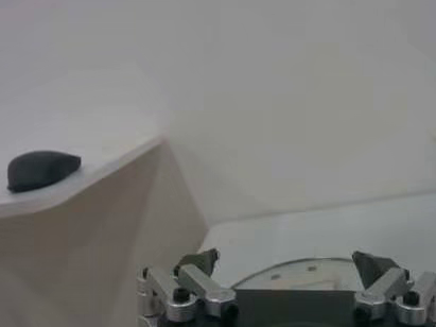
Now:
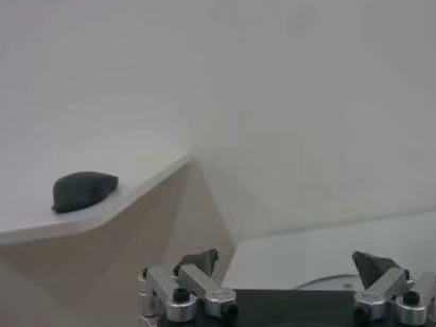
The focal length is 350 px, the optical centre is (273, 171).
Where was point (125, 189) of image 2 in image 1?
[87, 170]
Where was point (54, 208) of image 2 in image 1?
[9, 188]
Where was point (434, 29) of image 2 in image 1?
[407, 13]
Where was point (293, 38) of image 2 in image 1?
[266, 19]
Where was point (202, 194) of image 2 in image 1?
[173, 177]
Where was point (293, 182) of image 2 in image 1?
[265, 166]
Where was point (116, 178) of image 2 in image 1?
[78, 158]
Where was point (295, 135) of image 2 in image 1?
[267, 118]
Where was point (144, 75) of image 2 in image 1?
[113, 54]
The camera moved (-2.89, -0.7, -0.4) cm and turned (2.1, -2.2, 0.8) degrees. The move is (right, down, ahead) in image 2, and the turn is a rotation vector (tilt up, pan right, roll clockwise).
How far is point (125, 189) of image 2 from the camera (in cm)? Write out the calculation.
Match in image 1: (87, 170)
Lens distortion: small
Without the rotation = (87, 170) rotated by (-2.1, 2.2, -0.8) degrees = (104, 185)
Shift in x = 104 - 125 = -21 px
Pixels from centre = 104 - 273 = -169 px
Depth = (focal length * move right - pixels from centre * move ahead) / shift = (350 * (-2.89) - (-169) * (-0.4)) / (-21) = (-1011.5 - 67.6) / (-21) = -1079.1 / (-21) = 51.4 cm
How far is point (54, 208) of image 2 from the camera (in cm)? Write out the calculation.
Match in image 1: (9, 188)
Lens distortion: small
Without the rotation = (9, 188) rotated by (-2.1, 2.2, -0.8) degrees = (29, 204)
Shift in x = 29 - 54 = -25 px
Pixels from centre = 29 - 273 = -244 px
Depth = (focal length * move right - pixels from centre * move ahead) / shift = (350 * (-2.89) - (-244) * (-0.4)) / (-25) = (-1011.5 - 97.6) / (-25) = -1109.1 / (-25) = 44.4 cm
